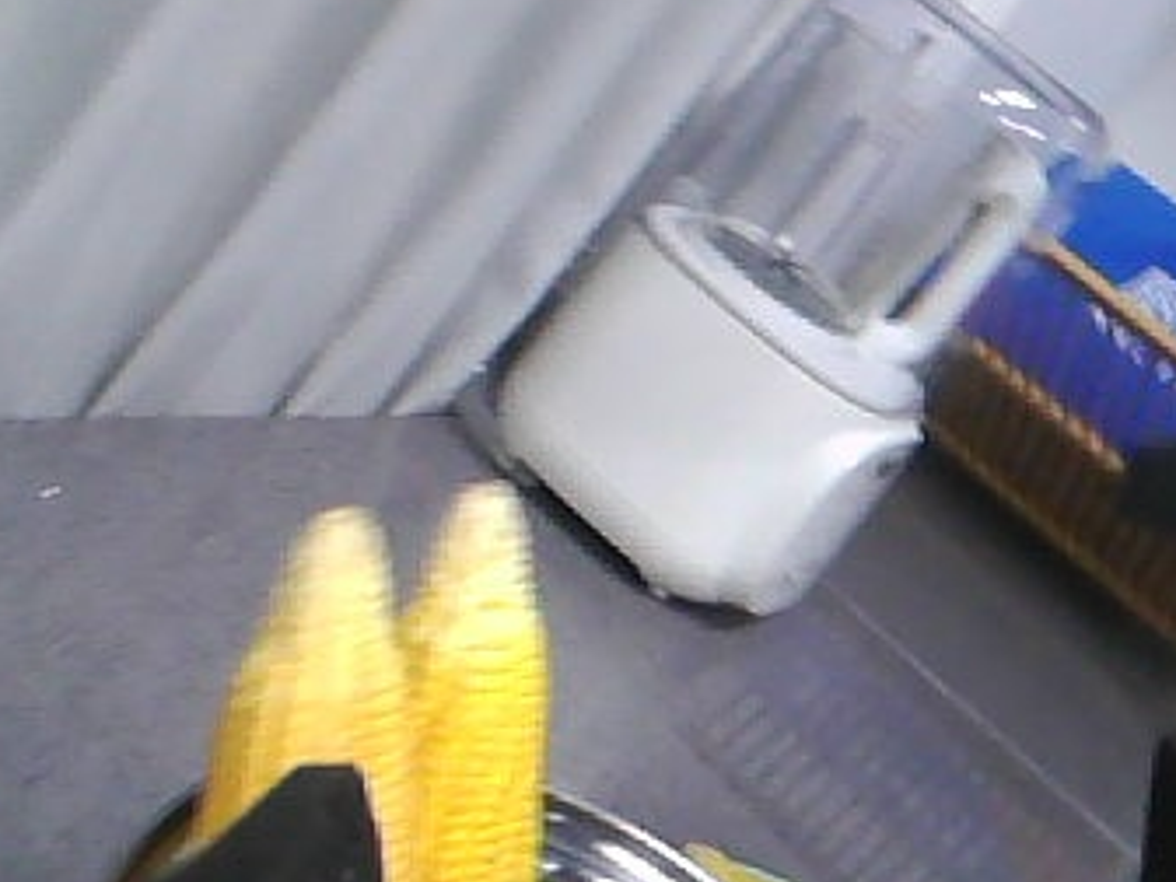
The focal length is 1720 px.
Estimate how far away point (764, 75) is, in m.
0.947
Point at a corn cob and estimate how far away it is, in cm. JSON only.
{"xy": [470, 628], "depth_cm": 39.2}
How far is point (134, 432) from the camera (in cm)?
77.9
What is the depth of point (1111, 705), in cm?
137.5
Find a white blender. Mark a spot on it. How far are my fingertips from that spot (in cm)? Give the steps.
Where the fingertips would meet: at (755, 866), depth ≈ 12.0 cm
White blender: at (719, 397), depth ≈ 93.8 cm
Forward = object depth - fingertip depth = 93.8 - 12.0 = 81.8 cm
Right of the fingertips ≈ -1.8 cm
Down from the fingertips ≈ -5.1 cm
Total distance = sqrt(forward^2 + right^2 + down^2) = sqrt(81.8^2 + (-1.8)^2 + (-5.1)^2) = 82.0 cm
